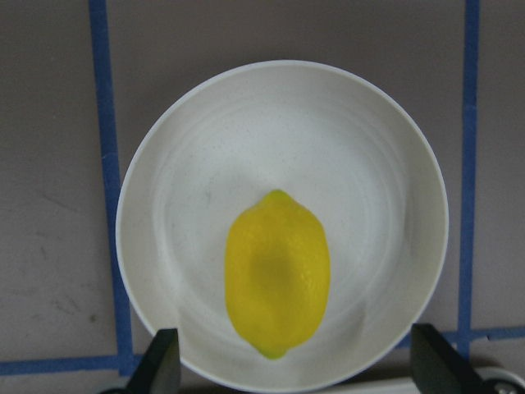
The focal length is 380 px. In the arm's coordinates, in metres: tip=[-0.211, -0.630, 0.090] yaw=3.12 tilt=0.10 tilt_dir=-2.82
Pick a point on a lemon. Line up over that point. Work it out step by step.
Lemon: pixel (277, 276)
Going straight down, the gripper lands at: (282, 308)
Offset right in the picture ~ -0.002 m
Offset up in the picture ~ 0.016 m
Picture right, in the arm's axes = (cos(yaw), sin(yaw)) = (cos(3.12), sin(3.12)) = (-1.000, 0.022)
Picture up, in the arm's axes = (-sin(yaw), cos(yaw)) = (-0.022, -1.000)
Move = offset right * picture right + offset up * picture up = -0.002 * (-1.000, 0.022) + 0.016 * (-0.022, -1.000) = (0.002, -0.016) m
Target = tip + move = (-0.211, -0.630) + (0.002, -0.016) = (-0.209, -0.646) m
Distance to move = sqrt(0.002**2 + (-0.016)**2) = 0.016 m
Lined up before the move (within 0.02 m)? 0.016 < 0.02, so yes
